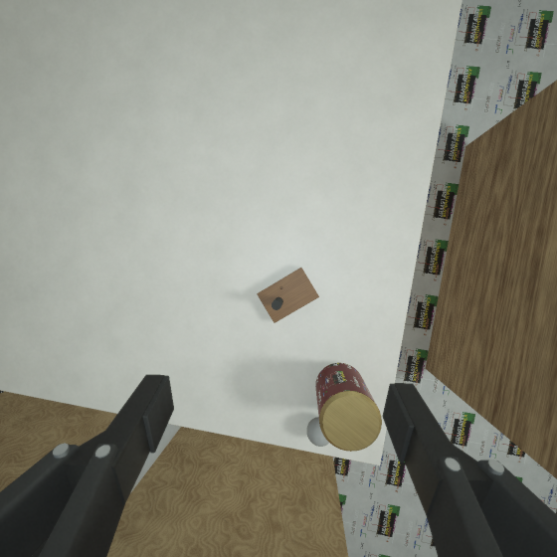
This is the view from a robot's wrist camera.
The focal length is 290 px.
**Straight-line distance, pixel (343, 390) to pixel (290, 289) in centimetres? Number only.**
15.7

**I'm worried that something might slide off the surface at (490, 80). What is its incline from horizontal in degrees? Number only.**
0

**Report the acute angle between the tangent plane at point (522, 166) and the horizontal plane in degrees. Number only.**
90

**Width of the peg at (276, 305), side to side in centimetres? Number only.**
1.4

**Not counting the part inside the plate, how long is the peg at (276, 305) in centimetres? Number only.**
4.1

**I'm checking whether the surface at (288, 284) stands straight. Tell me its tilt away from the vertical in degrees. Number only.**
89

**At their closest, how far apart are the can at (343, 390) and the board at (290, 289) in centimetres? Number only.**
10.0

